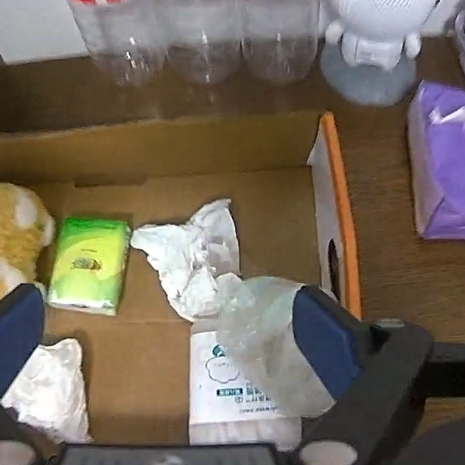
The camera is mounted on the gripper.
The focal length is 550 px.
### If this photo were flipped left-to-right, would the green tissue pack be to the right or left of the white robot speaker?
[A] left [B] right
B

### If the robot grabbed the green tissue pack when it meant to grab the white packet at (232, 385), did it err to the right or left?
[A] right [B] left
B

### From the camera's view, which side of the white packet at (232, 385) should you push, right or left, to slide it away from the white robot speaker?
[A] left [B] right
B

